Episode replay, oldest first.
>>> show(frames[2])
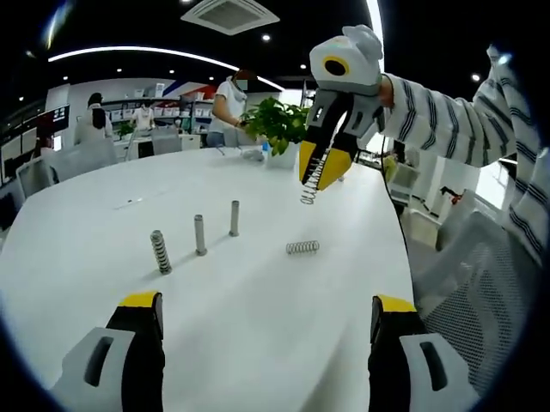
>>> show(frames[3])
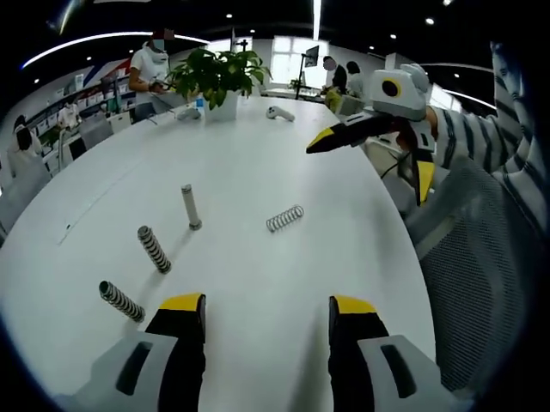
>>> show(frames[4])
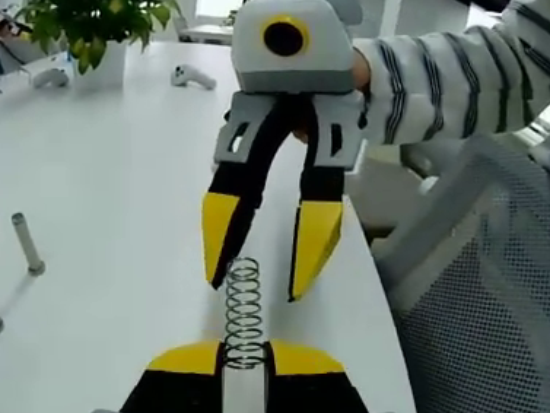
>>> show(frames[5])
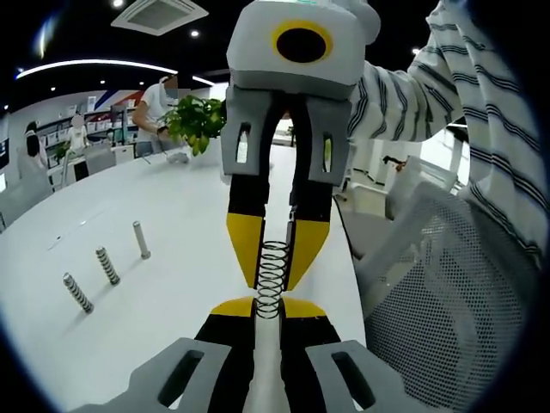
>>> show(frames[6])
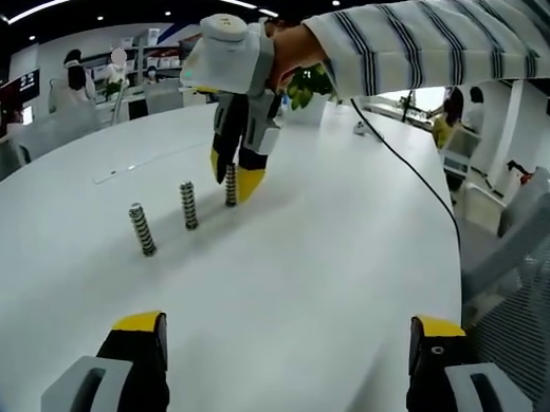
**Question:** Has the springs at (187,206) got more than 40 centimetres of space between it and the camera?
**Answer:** No

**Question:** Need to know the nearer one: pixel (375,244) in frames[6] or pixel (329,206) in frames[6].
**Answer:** Pixel (375,244) in frames[6], it seems.

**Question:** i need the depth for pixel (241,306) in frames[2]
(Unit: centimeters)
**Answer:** Close to 17.5 centimetres.

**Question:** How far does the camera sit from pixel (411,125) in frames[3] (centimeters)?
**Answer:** Estimated at 15.5 centimetres.

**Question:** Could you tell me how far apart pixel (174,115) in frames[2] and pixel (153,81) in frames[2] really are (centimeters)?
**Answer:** Around 152.6 centimetres, point to point.

